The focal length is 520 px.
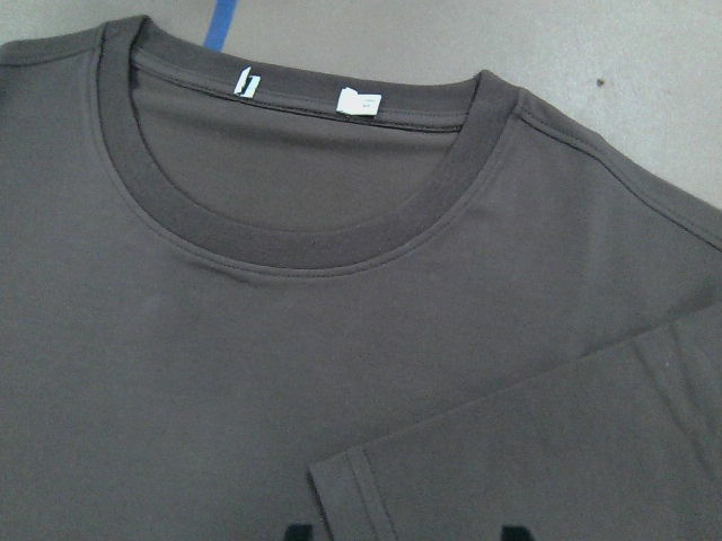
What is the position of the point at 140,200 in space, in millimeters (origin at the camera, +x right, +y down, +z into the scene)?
(-101, -31, 237)

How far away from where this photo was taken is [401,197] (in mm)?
232

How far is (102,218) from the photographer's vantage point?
236 millimetres

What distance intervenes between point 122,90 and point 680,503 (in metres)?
0.298

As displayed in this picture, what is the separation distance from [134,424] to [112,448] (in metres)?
0.012

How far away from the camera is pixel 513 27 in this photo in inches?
9.90

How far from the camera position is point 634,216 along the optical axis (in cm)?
22.5

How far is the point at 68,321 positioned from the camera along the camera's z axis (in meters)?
0.225

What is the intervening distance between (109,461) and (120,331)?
5.2cm

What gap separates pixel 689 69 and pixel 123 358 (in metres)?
0.286

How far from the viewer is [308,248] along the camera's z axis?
228mm

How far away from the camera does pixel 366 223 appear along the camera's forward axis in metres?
0.230

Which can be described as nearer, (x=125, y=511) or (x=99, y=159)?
(x=125, y=511)

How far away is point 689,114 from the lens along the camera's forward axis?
23.6 centimetres

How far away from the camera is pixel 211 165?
0.241 metres

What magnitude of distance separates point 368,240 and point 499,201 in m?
0.060

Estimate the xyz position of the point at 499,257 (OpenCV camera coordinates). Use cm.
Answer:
(5.8, -0.5, 22.3)

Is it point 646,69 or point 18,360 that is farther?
point 646,69

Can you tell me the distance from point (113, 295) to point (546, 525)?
199mm

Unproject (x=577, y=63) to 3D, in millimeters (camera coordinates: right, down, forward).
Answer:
(101, -97, 245)
